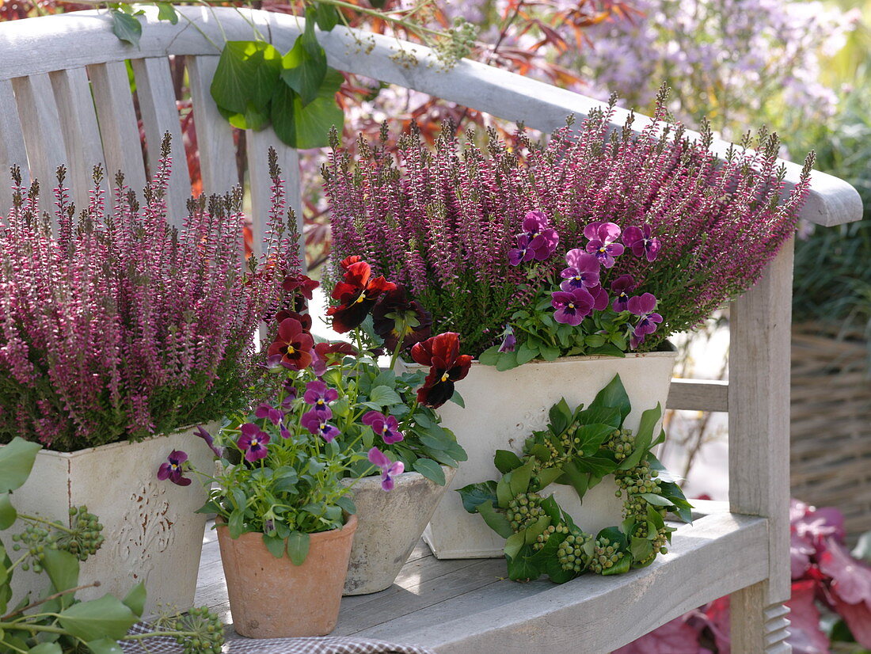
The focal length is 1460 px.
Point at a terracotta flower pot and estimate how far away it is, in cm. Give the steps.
Position in the image: (286, 583)
Opposite edges: (228, 594), (347, 572)
Size in pixels = √((347 − 228)² + (594 − 572)²) = 121 px
True size ≈ 10.1 cm
Distance from the camera = focal length × true size / size in pixels = 1460 × 10.1 / 121 = 121.9 cm
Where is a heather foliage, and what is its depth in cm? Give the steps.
Position in the image: (574, 189)
Opposite edges: (333, 220), (800, 203)
Size in pixels = √((800 − 333)² + (220 − 203)²) = 467 px
True size ≈ 44.3 cm
Distance from the camera = focal length × true size / size in pixels = 1460 × 44.3 / 467 = 138.5 cm
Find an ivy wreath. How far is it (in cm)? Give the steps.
Position in the image: (582, 469)
Opposite edges: (500, 534), (663, 439)
Size in pixels = √((663 − 500)² + (534 − 439)²) = 189 px
True size ≈ 17.7 cm
Distance from the camera = focal length × true size / size in pixels = 1460 × 17.7 / 189 = 136.7 cm
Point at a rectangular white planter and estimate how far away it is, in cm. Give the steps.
Position in the image: (522, 416)
Opposite edges: (424, 533), (672, 351)
Size in pixels = √((672 − 424)² + (533 − 351)²) = 308 px
True size ≈ 29.3 cm
Distance from the camera = focal length × true size / size in pixels = 1460 × 29.3 / 308 = 138.9 cm
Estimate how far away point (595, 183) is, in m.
1.358
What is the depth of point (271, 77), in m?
1.583
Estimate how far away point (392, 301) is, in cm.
129.0
